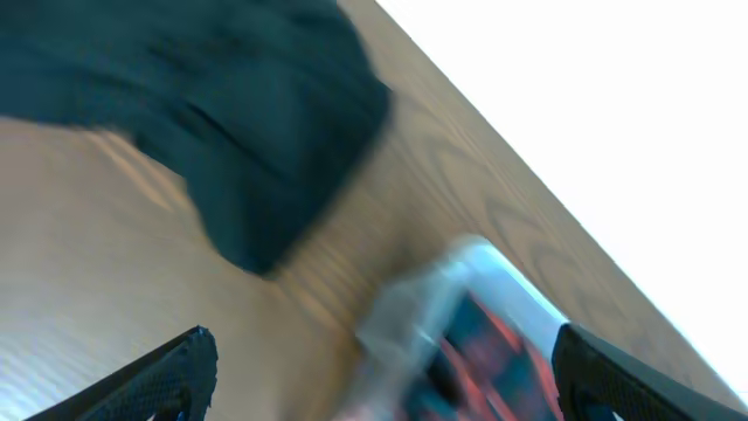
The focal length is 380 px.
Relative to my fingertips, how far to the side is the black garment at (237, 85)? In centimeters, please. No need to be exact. 11cm left
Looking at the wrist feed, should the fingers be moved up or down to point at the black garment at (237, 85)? up
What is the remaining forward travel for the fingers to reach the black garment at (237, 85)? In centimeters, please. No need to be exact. ~24cm
